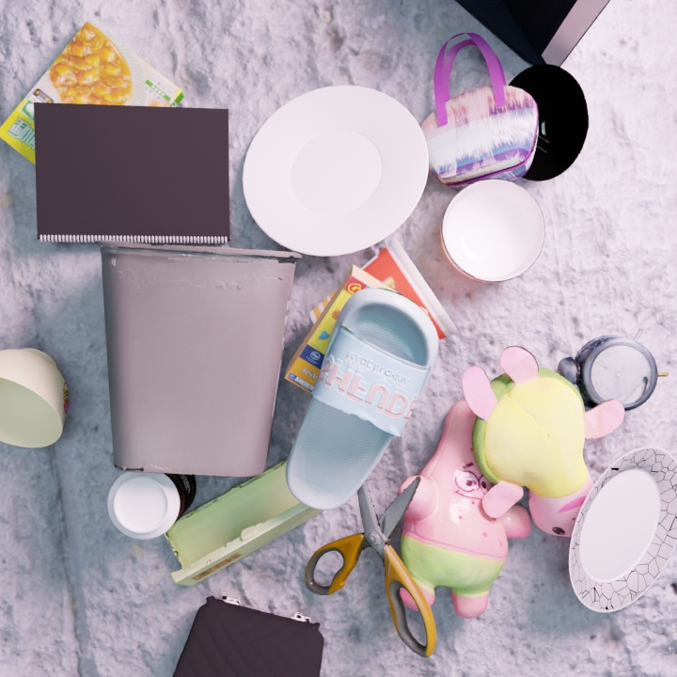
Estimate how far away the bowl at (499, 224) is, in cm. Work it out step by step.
Edges: (440, 230), (545, 230)
True span ≈ 11.7 cm
Span in the image = 545 − 440 = 105 px
Focal length ≈ 860 px
Distance from the camera = focal length × true span ÷ span in the image = 860 × 11.7 ÷ 105 = 95.8 cm
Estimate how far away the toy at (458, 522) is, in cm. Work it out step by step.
Edges: (460, 400), (476, 617)
True span ≈ 23.7 cm
Span in the image = √((476 − 460)² + (617 − 400)²) = 218 px
Distance from the camera = focal length × true span ÷ span in the image = 860 × 23.7 ÷ 218 = 93.5 cm
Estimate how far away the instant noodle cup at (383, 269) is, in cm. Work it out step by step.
Edges: (310, 313), (448, 313)
True span ≈ 14.9 cm
Span in the image = 448 − 310 = 138 px
Distance from the camera = focal length × true span ÷ span in the image = 860 × 14.9 ÷ 138 = 92.9 cm
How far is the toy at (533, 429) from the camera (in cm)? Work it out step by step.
Edges: (555, 372), (488, 517)
True span ≈ 17.2 cm
Span in the image = √((555 − 488)² + (517 − 372)²) = 160 px
Distance from the camera = focal length × true span ÷ span in the image = 860 × 17.2 ÷ 160 = 92.5 cm
